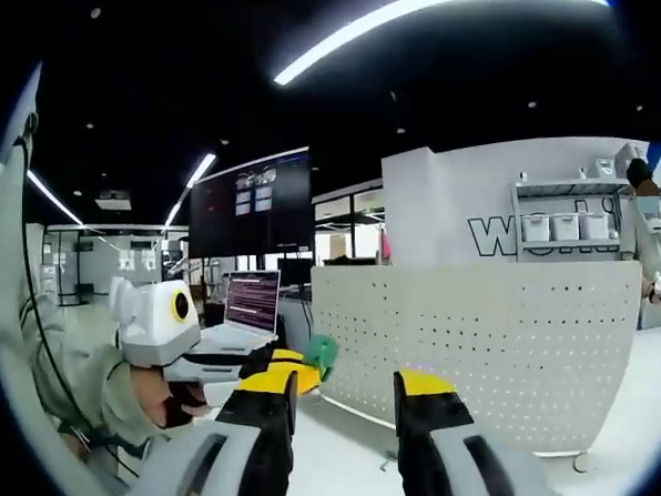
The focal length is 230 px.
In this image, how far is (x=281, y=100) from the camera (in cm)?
222.4

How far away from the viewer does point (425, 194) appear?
8.897 feet

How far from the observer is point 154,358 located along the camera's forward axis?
0.12 meters

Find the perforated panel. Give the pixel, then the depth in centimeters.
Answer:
[494, 344], 28.5 centimeters

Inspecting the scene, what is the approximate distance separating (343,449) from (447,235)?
275.7 centimetres

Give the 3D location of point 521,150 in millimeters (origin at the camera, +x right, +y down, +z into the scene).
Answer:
(2251, -1224, 1928)

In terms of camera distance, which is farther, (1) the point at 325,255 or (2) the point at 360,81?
(1) the point at 325,255

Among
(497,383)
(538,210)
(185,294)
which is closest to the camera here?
(185,294)

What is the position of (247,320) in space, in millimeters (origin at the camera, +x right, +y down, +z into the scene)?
(-327, 279, 853)

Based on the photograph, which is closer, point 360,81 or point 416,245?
point 360,81

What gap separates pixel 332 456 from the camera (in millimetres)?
321

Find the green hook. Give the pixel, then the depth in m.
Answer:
(321,351), 0.165 m

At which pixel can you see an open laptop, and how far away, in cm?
(245,311), 87.4 cm

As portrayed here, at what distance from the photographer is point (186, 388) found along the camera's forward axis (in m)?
0.13

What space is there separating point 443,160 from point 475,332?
9.844 feet

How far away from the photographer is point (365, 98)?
87.27 inches

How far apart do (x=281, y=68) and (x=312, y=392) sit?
195.6 centimetres

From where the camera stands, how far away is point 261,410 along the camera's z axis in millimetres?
59

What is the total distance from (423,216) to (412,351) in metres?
2.60

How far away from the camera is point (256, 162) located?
0.80 m
